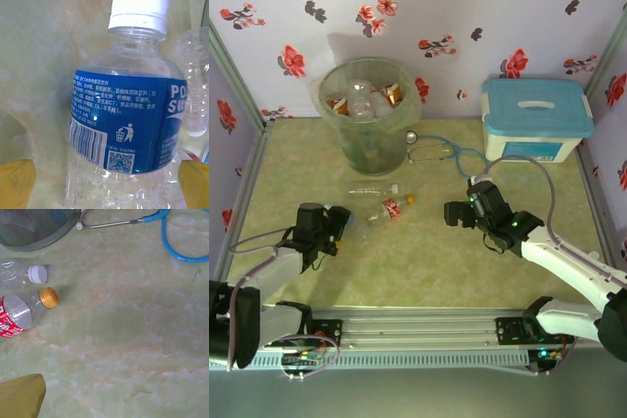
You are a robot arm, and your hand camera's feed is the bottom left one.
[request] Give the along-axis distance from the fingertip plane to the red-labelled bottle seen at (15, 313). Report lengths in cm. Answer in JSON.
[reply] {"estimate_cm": 14.8}
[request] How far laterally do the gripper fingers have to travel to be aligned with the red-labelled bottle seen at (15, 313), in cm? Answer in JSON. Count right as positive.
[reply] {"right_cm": -15.8}
